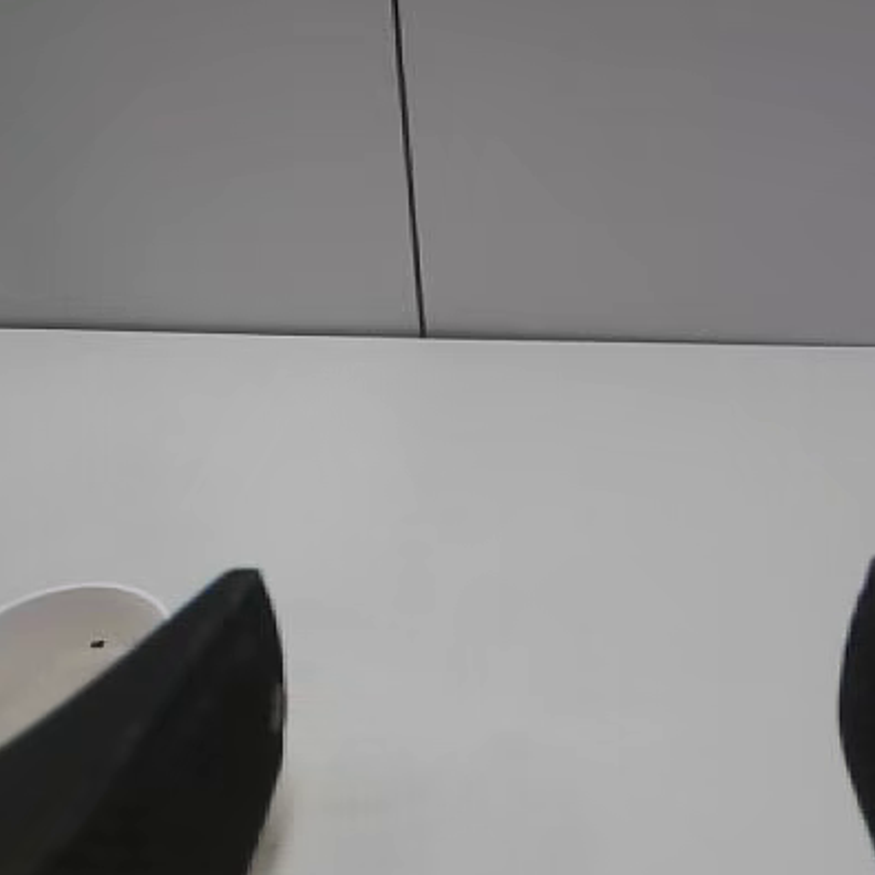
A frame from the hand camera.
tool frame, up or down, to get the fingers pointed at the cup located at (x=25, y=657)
down

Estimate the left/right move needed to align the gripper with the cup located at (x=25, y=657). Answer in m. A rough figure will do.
left: 0.17 metres

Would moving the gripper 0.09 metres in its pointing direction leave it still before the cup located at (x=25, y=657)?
yes

